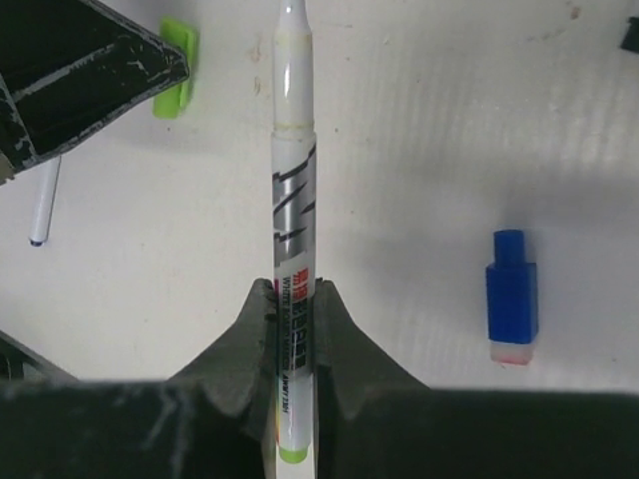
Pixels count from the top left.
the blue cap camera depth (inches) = 6.0
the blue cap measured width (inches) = 0.5
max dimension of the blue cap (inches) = 1.3
